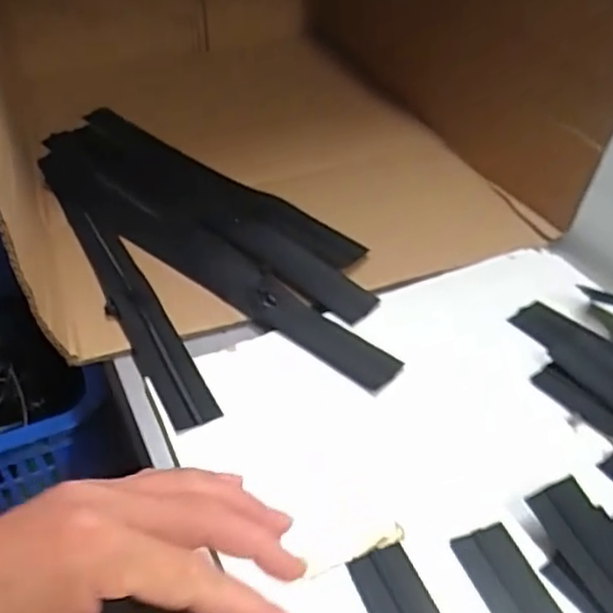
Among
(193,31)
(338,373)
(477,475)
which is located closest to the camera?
(477,475)

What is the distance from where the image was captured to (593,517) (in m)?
0.37

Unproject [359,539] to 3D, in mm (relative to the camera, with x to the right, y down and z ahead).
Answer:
(25, 118, 362)

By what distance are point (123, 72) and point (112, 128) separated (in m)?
0.16

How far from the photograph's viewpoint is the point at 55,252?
0.55 meters

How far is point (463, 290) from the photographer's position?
49.2 centimetres

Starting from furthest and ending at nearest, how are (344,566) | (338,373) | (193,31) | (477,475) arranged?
(193,31) → (338,373) → (477,475) → (344,566)

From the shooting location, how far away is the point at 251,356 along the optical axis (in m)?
0.45

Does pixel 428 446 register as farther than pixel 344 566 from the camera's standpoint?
Yes

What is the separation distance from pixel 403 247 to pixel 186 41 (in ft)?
1.37

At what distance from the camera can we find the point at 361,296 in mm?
486

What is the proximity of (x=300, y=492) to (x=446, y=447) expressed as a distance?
88 millimetres

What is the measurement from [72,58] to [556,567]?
0.67 metres

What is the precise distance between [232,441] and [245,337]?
0.08 m

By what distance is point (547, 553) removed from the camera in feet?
1.20

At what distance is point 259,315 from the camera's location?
472mm

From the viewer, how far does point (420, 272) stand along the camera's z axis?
509 millimetres

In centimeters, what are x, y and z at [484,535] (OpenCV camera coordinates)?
(8.7, 11.6, 36.8)

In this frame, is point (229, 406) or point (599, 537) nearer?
point (599, 537)

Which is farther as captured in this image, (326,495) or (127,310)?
(127,310)

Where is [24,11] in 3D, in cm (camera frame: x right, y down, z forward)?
(-28.7, -29.9, 63.4)

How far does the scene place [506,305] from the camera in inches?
19.07

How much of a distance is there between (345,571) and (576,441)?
0.15 metres
